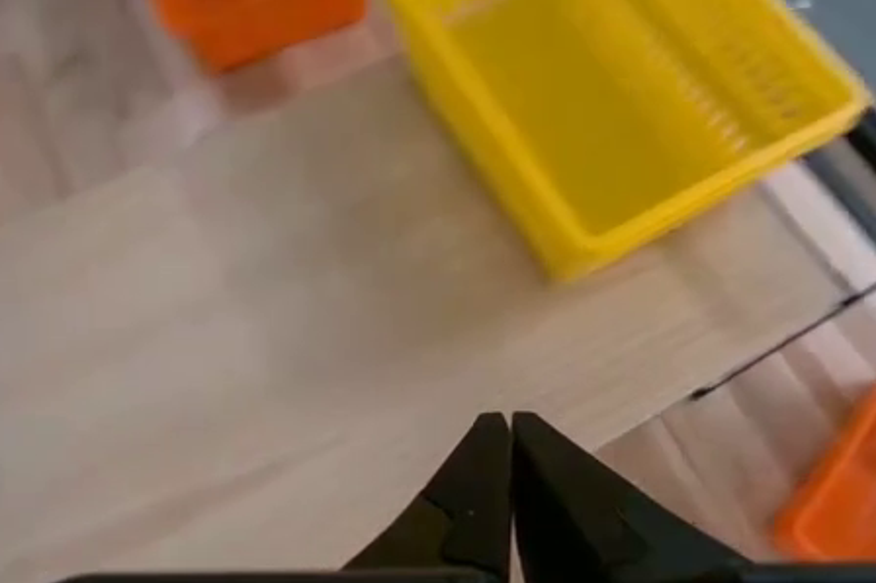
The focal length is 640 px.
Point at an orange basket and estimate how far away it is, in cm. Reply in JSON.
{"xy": [239, 16], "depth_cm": 44.1}
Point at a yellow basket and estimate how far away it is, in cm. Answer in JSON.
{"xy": [630, 90], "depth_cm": 27.6}
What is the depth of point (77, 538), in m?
0.222
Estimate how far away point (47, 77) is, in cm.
47.4
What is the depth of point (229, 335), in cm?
24.9
